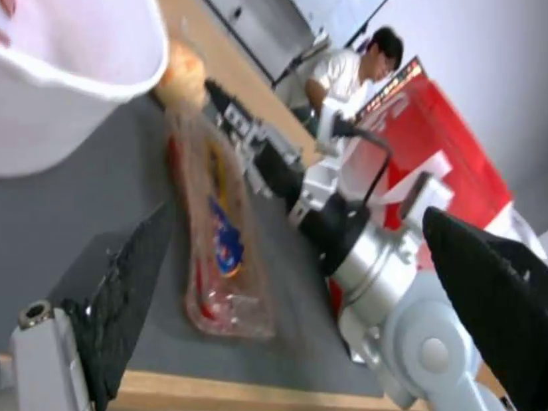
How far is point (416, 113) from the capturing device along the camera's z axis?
44.7 cm

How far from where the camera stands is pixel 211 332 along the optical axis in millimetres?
260

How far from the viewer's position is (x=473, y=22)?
367.6 centimetres

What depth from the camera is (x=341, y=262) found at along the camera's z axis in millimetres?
299

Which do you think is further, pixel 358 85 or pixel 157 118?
pixel 358 85

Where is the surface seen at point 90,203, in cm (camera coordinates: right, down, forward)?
(-13.9, -0.1, 24.2)

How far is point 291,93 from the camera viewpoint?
2.345 metres

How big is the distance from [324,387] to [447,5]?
4045 mm

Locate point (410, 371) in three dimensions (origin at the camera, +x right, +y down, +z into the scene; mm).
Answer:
(118, 108, 275)

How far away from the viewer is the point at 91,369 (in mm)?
75

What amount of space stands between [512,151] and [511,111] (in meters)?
0.603

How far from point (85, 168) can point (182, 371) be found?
0.465ft

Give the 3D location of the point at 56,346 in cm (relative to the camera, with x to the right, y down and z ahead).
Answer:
(-4.5, 2.2, 6.6)

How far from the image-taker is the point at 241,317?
11.26 inches

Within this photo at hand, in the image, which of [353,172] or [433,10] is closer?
[353,172]

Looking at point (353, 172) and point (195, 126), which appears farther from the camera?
point (353, 172)

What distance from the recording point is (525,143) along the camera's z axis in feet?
15.674

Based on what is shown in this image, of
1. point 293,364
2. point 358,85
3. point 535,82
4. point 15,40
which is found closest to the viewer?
point 15,40

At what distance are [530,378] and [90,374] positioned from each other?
0.105m

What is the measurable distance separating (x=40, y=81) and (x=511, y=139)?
5878 mm

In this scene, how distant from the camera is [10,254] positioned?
0.597 ft

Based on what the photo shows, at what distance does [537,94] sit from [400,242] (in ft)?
17.968

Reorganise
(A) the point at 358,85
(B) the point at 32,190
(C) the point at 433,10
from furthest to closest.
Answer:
1. (C) the point at 433,10
2. (A) the point at 358,85
3. (B) the point at 32,190
